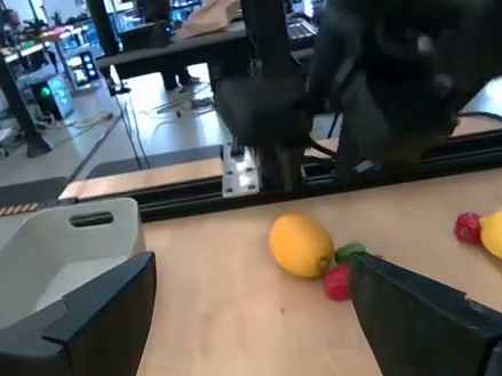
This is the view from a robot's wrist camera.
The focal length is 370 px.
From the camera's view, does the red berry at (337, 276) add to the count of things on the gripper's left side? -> no
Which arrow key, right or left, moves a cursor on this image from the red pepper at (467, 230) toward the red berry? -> left
